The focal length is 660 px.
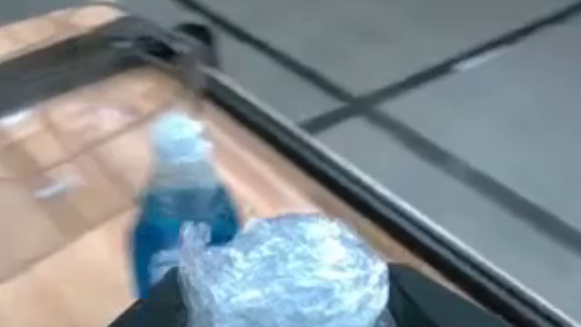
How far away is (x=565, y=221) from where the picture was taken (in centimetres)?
183.4

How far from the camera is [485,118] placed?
220.2 cm

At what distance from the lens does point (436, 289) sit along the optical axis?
0.10 metres

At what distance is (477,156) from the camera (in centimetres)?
203.2

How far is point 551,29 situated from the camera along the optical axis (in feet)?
8.91

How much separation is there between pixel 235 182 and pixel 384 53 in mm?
2009

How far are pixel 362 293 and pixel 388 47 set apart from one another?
251.2cm

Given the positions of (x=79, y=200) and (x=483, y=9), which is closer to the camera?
(x=79, y=200)

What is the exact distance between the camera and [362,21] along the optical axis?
2702 mm

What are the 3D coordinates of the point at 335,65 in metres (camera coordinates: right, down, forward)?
(0.158, -0.353, 2.416)

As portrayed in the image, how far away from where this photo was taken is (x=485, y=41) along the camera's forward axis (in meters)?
2.61

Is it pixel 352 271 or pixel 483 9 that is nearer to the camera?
pixel 352 271

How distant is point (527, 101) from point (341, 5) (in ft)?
2.98

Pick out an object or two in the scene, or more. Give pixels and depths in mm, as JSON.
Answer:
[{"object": "wrapped cap", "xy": [285, 311], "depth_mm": 92}]

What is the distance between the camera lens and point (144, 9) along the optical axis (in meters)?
2.69

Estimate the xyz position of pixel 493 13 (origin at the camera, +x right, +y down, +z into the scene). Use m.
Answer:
(0.830, -0.619, 2.805)

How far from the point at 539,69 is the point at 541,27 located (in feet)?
1.16

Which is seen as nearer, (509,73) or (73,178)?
(73,178)
